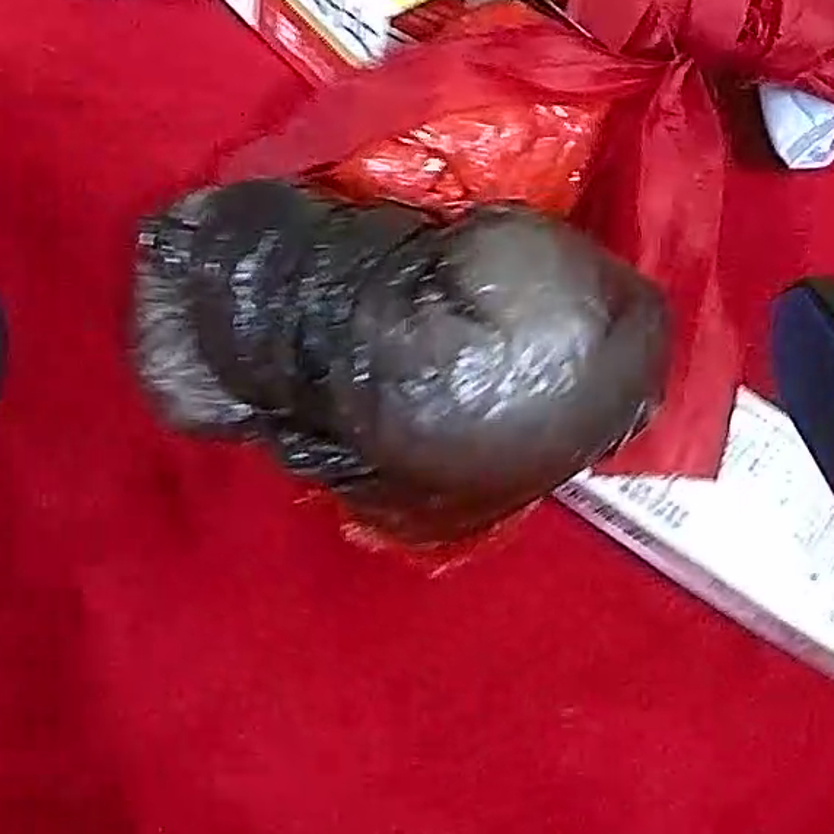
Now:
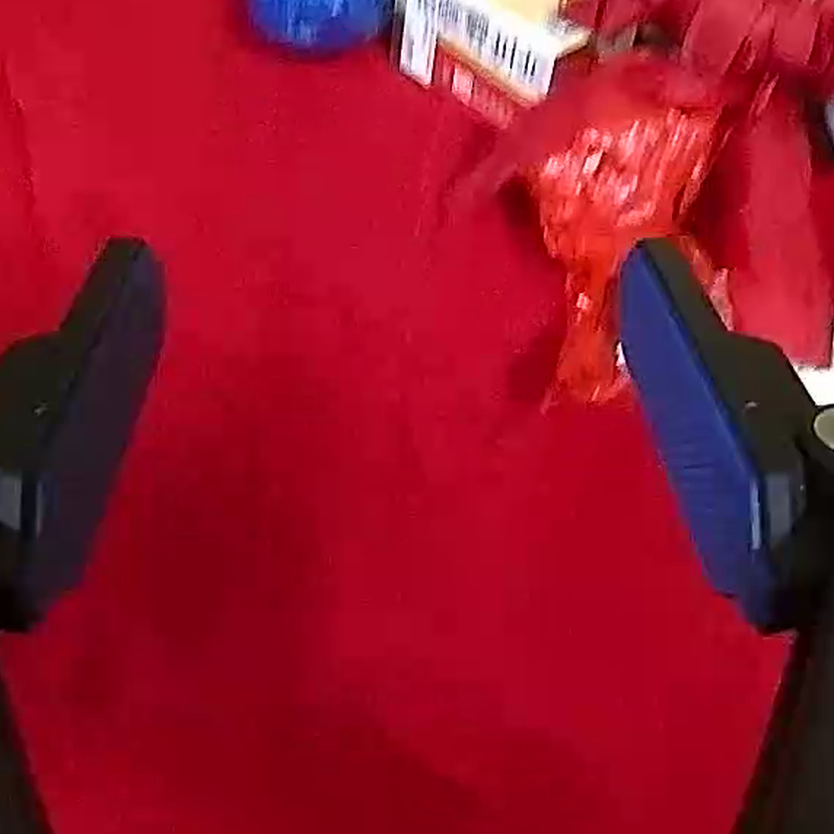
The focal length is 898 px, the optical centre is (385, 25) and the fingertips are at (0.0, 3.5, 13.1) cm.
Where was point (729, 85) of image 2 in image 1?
[626, 68]
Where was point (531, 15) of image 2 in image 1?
out of view
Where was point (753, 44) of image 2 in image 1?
[661, 14]
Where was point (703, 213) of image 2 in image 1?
[577, 238]
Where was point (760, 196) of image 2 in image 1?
[650, 230]
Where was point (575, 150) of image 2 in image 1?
[409, 150]
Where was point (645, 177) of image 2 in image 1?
[503, 189]
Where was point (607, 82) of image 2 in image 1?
[459, 59]
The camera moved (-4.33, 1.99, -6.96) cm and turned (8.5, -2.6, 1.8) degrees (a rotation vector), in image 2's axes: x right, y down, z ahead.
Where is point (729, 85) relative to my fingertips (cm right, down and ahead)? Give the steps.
In image 1: (626, 68)
Lens distortion: large, but it mostly cancels out here
Without the rotation = (626, 68) rotated by (-8.5, 2.6, -1.8) degrees = (678, 196)
Disparity in y = 196 - 85 = 111 px
Pixels from centre = 196 - 25 = 171 px
Depth = (focal length * move down - pixels from centre * move ahead) / disparity = (898 * 1.99 - 171 * (-6.96)) / 111 = (1787.02 - (-1190.16)) / 111 = 2977.18 / 111 = 26.8 cm
Right of the camera: about 10.9 cm
Down from the camera: about 1.9 cm
From the fingertips = (right, down, depth) - fingertips = (10.9, 1.9, 26.8) - (0.0, 3.5, 13.1) = (10.9, -1.6, 13.7) cm
If I closed now, would that point be between the fingertips? no
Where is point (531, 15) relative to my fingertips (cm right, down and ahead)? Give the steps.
In image 1: out of view, so can't triangulate
Depth: about 30.0 cm
Right of the camera = (x - centre x) * depth / focal length = (531 - 385) * 30.0 / 898 = 4.9 cm
Down from the camera = (y - centre y) * depth / focal length = (15 - 25) * 30.0 / 898 = -0.3 cm
From the fingertips = (right, down, depth) - fingertips = (4.9, -0.3, 30.0) - (0.0, 3.5, 13.1) = (4.9, -3.8, 16.9) cm
If I closed now, would that point be between the fingertips? no
